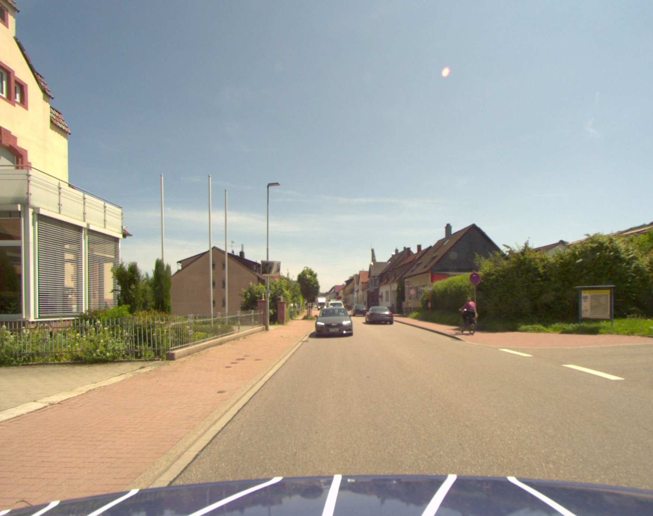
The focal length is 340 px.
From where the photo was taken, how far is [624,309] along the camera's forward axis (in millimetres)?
14926

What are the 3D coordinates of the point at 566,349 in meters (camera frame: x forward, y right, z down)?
(10.25, 7.72, 2.92)

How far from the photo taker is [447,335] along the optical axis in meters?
15.4

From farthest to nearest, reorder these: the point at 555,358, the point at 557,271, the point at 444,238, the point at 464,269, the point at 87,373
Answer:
the point at 444,238 → the point at 464,269 → the point at 557,271 → the point at 555,358 → the point at 87,373

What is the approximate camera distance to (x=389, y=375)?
7324 mm

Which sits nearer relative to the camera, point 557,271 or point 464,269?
point 557,271

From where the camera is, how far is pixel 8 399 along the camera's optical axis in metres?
5.90

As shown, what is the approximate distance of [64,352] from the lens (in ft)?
27.5

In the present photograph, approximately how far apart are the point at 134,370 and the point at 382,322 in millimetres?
17653

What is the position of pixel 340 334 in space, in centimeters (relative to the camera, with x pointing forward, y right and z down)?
(1552, 69, 360)

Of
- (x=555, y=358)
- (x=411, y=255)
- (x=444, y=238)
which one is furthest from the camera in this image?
(x=411, y=255)

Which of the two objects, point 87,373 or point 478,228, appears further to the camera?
point 478,228

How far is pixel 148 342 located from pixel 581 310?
15.8 meters

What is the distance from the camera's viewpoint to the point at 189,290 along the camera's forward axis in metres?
51.3

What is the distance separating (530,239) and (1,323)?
20.1 metres

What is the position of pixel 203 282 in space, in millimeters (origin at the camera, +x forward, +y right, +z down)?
(51417, -18176, 3872)

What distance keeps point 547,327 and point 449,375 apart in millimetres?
9737

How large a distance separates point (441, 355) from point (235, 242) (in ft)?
173

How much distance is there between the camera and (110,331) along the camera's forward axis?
28.8 feet

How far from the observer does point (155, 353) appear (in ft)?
29.0

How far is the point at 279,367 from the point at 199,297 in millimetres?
45834

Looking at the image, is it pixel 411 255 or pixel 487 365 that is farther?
pixel 411 255

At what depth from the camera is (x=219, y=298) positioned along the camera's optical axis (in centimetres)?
5101
